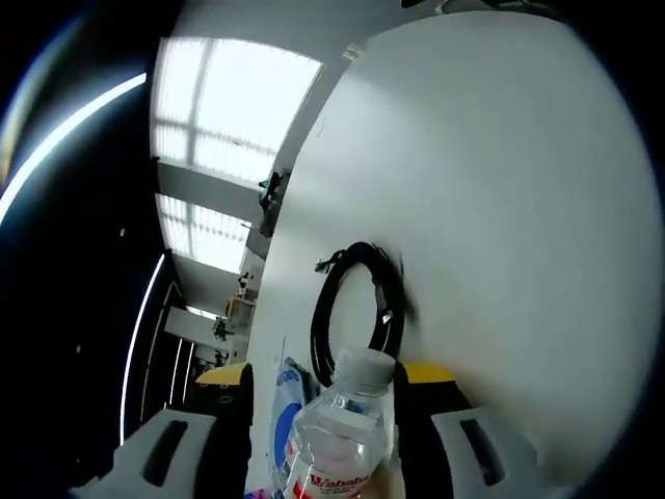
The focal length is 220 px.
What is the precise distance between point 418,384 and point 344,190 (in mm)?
305

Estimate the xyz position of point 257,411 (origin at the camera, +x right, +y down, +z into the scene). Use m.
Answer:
(-0.188, 0.384, 0.453)

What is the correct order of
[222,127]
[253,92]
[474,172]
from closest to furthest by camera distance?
[474,172], [253,92], [222,127]

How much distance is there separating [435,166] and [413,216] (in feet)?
0.156

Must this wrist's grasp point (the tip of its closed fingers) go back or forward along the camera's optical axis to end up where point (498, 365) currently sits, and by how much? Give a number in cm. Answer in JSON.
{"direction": "back", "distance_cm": 5.4}

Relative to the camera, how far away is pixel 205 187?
9.013 ft

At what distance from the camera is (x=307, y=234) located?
469 mm

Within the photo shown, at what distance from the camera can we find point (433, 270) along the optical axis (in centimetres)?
13.0

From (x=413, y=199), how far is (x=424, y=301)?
0.089 metres

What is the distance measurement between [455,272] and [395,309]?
0.046 meters

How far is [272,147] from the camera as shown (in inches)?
91.21

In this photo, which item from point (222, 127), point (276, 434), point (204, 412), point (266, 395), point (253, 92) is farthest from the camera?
point (222, 127)

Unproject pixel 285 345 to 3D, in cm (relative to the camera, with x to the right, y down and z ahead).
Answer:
(-8.1, 15.0, 37.4)

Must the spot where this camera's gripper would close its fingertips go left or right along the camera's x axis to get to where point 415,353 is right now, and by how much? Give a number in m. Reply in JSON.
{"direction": "right", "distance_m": 0.056}

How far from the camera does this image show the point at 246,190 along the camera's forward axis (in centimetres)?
280.2

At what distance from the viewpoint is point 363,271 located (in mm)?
210

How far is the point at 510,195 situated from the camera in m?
0.085

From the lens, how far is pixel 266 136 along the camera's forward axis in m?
2.195

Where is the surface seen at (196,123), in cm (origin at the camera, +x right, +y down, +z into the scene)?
(-166.9, -175.6, 196.9)

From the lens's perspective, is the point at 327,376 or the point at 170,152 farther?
the point at 170,152

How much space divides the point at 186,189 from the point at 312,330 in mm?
3567

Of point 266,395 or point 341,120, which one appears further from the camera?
point 341,120

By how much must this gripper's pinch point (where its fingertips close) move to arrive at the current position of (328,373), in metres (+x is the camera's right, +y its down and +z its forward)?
(0.002, 0.056, 0.068)

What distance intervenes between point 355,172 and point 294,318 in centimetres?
26.1

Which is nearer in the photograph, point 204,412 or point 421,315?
point 204,412

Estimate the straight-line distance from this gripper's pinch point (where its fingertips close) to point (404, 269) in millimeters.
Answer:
81

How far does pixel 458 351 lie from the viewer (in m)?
0.094
